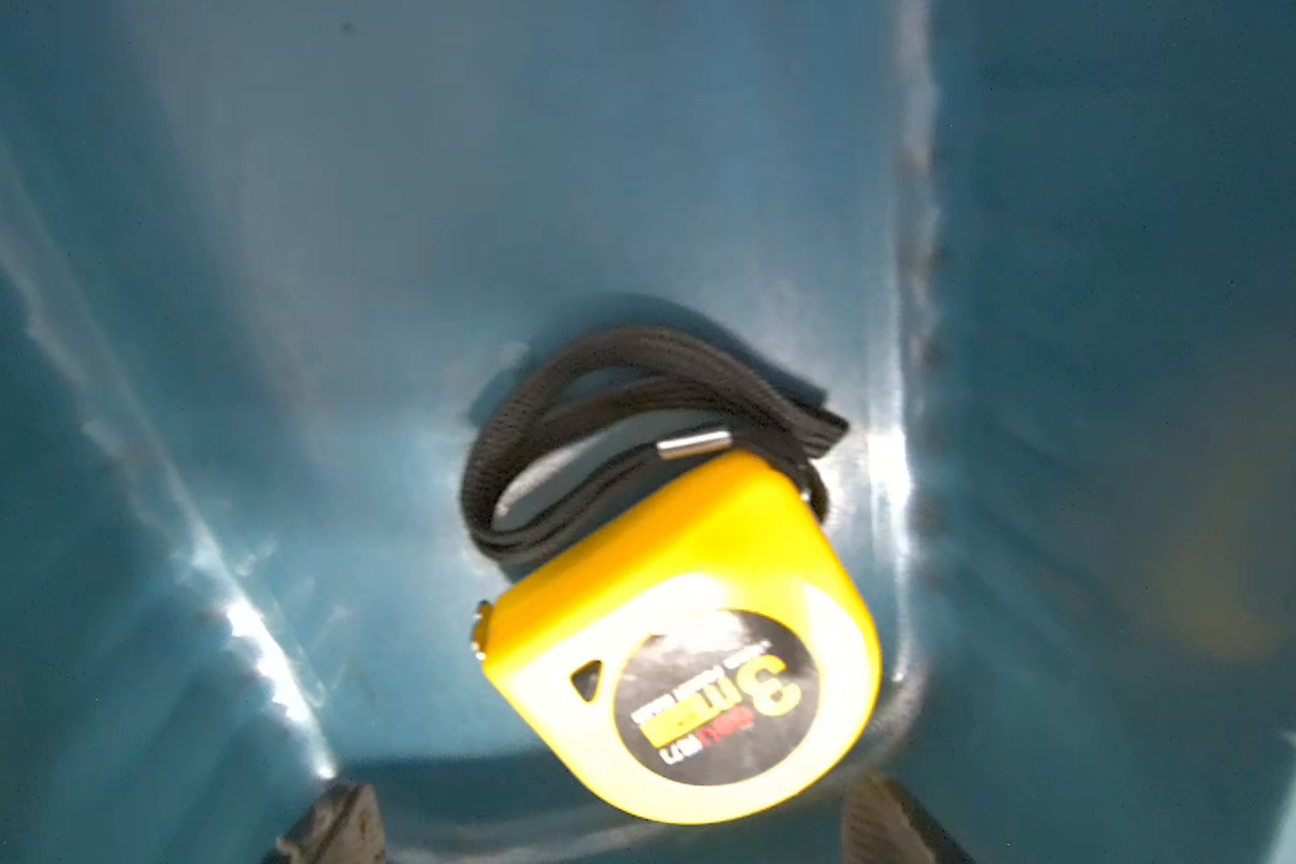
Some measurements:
[INFO] depth of the tape measure: 0.102 meters
[INFO] gripper opening for the tape measure: 0.053 meters
[INFO] est. length of the tape measure: 0.080 meters
